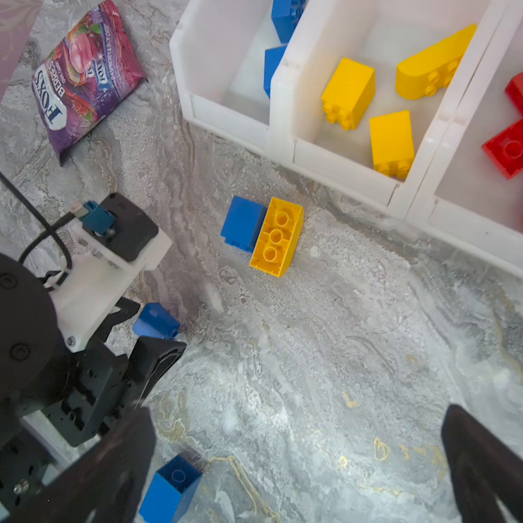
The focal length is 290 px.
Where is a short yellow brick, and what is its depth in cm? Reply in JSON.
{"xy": [393, 151], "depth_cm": 23.8}
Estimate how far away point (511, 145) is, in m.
0.225
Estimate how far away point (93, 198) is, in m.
0.369
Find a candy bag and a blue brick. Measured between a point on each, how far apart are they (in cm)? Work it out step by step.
Candy bag: at (88, 73), depth ~ 35.2 cm
Blue brick: at (245, 216), depth ~ 27.2 cm
Offset in the image plane ~ 26.4 cm
Depth offset = 35.2 - 27.2 = 8.0 cm
Straight-line distance = sqrt(offset in the image plane**2 + depth offset**2) = sqrt(26.4**2 + 8.0**2) = 27.6 cm
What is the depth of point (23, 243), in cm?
39.3
